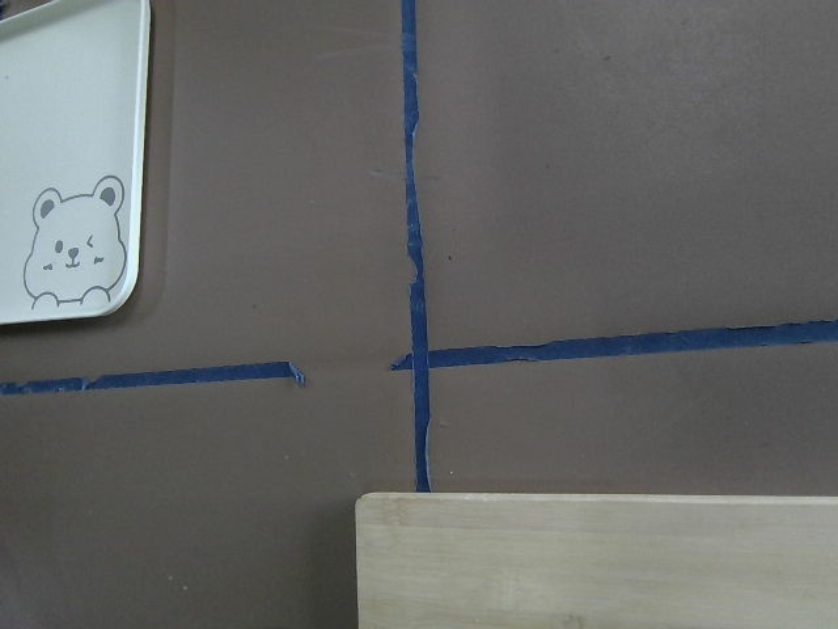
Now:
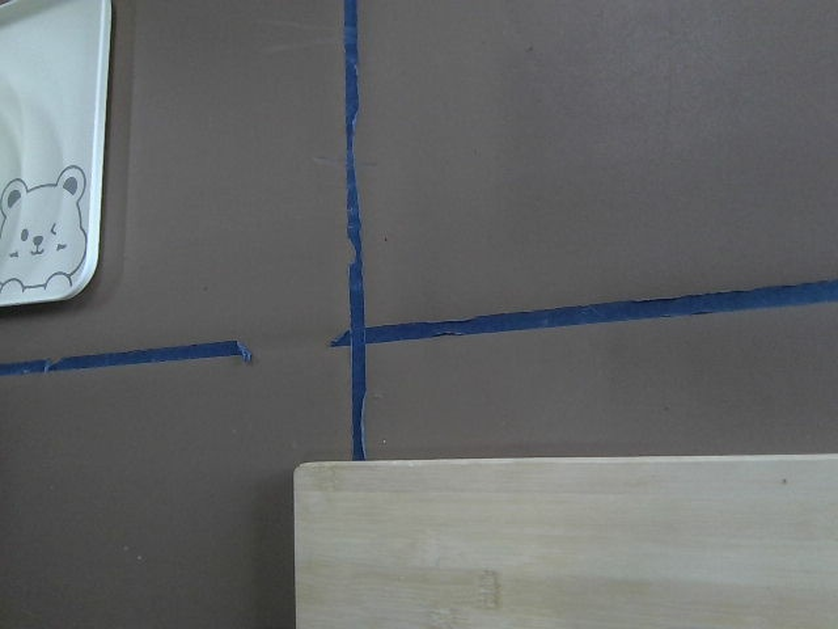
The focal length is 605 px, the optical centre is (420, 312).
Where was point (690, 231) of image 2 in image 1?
[790, 254]
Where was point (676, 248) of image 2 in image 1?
[774, 272]
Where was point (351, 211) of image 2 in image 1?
[411, 228]
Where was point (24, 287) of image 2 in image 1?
[58, 301]
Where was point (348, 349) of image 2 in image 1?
[411, 373]
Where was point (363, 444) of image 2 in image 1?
[428, 475]
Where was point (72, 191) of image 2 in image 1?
[110, 202]
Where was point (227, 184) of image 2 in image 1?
[276, 197]
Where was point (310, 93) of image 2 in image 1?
[366, 102]
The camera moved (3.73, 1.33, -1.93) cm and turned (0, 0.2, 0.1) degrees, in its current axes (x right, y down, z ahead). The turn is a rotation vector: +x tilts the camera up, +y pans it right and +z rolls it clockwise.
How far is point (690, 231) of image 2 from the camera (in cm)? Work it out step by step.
In image 1: (790, 254)
Lens distortion: small
Without the rotation = (790, 254) rotated by (0, -0.2, -0.1) degrees = (787, 253)
Shift in x = 787 − 690 = 97 px
Pixels from centre = 787 − 420 = 367 px
Depth = (focal length × move right − pixels from centre × move ahead) / shift = (605 × 3.73 − 367 × (-1.93)) / 97 = (2256.65 − (-708.31)) / 97 = 2964.96 / 97 = 30.6 cm
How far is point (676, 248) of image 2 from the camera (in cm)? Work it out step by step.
In image 1: (774, 272)
Lens distortion: small
Without the rotation = (774, 272) rotated by (0, -0.2, -0.1) degrees = (771, 271)
Shift in x = 771 − 676 = 95 px
Pixels from centre = 771 − 420 = 351 px
Depth = (focal length × move right − pixels from centre × move ahead) / shift = (605 × 3.73 − 351 × (-1.93)) / 95 = (2256.65 − (-677.43)) / 95 = 2934.08 / 95 = 30.9 cm
